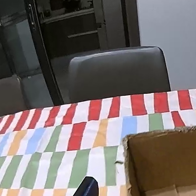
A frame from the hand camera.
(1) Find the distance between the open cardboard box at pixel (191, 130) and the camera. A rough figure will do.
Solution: Approx. 0.25 metres.
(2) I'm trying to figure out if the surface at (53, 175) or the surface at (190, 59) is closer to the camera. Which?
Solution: The surface at (53, 175).
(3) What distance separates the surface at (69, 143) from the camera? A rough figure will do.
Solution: Approx. 0.52 metres.
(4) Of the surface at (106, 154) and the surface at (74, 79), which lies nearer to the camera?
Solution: The surface at (106, 154).
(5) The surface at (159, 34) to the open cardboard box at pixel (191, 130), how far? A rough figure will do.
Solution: Approx. 1.13 metres.
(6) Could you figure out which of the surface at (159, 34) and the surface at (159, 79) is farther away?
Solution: The surface at (159, 34).
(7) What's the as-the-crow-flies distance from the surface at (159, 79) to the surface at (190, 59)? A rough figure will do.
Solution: Approx. 0.75 metres.
